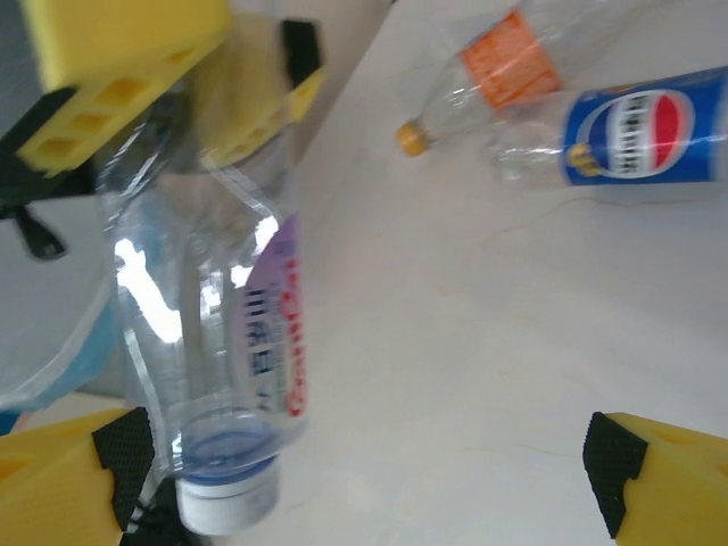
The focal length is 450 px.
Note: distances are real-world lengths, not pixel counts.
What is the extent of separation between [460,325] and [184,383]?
0.764ft

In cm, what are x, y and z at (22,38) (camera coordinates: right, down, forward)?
(-6.4, -4.4, 8.4)

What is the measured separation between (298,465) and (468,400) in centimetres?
17.0

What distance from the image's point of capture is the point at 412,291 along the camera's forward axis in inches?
14.74

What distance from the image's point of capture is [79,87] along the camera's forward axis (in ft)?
0.28

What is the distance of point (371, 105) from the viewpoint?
1.809ft

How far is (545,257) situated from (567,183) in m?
0.05

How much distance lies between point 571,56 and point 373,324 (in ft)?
0.85

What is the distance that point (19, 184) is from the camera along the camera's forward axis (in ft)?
0.36

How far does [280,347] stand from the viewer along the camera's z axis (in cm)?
13.3

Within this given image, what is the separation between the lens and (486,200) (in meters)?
0.36

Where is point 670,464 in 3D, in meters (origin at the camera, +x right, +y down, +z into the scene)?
(0.048, 0.030, 0.069)

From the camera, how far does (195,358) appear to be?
0.424 ft

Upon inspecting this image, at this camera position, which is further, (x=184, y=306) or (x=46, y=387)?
(x=46, y=387)

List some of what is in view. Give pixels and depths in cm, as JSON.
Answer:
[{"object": "orange-labelled bottle", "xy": [512, 71], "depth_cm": 32.3}]

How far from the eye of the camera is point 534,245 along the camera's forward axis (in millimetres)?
313

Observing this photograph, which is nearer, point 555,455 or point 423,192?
point 555,455

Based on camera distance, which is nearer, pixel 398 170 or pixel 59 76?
pixel 59 76
